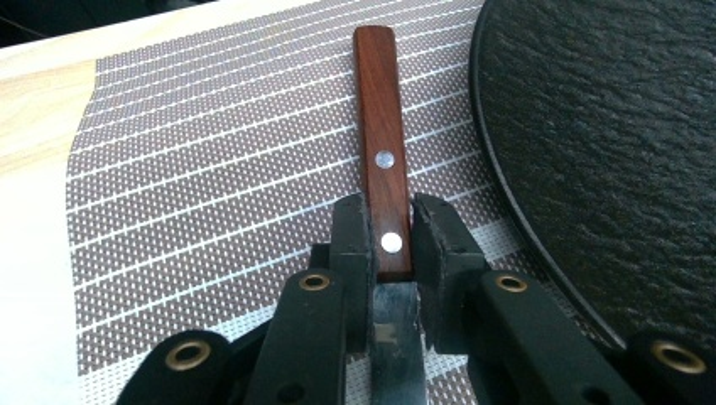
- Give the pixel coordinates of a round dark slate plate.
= <608, 144>
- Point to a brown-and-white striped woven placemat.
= <211, 194>
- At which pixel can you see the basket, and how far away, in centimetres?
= no basket in this image
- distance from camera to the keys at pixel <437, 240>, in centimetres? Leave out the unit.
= can't see any keys
